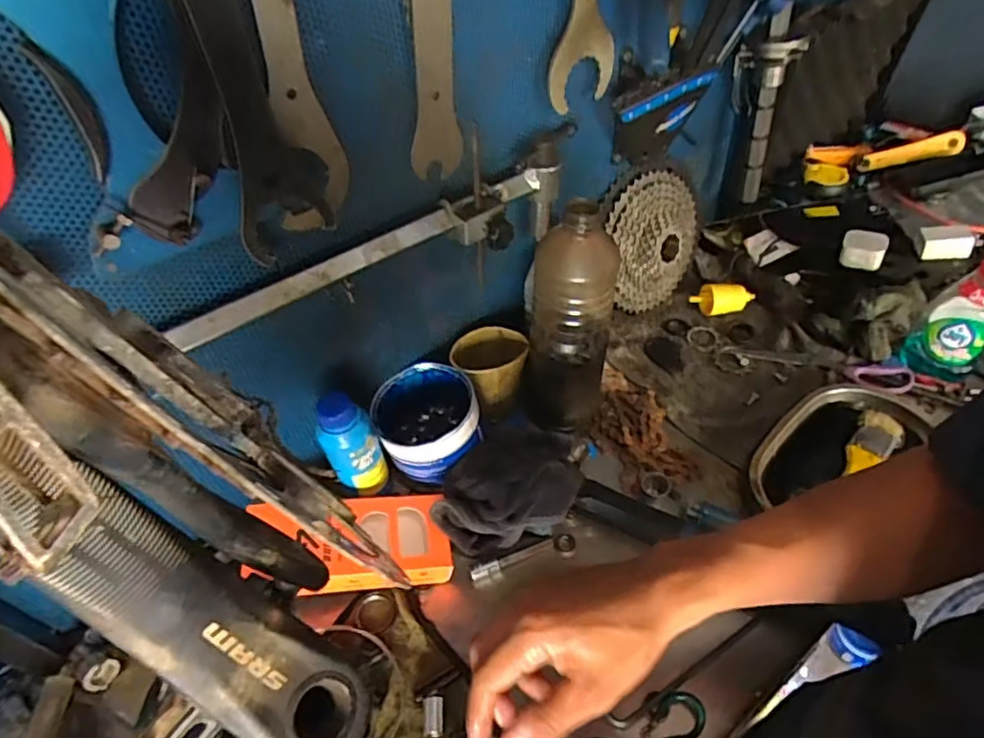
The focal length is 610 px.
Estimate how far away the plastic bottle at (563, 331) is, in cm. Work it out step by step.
Edge pixels: (583, 200), (551, 431)
Physical size ≈ 22.6 cm
Size in pixels = sqrt((583 - 551)^2 + (431 - 200)^2) = 233 px
Depth = focal length * physical size / size in pixels = 610 * 22.6 / 233 = 59.2 cm
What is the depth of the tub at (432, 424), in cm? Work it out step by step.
Edge pixels: (425, 362), (425, 485)
Physical size ≈ 12.4 cm
Size in pixels = 485 - 362 = 123 px
Depth = focal length * physical size / size in pixels = 610 * 12.4 / 123 = 61.5 cm
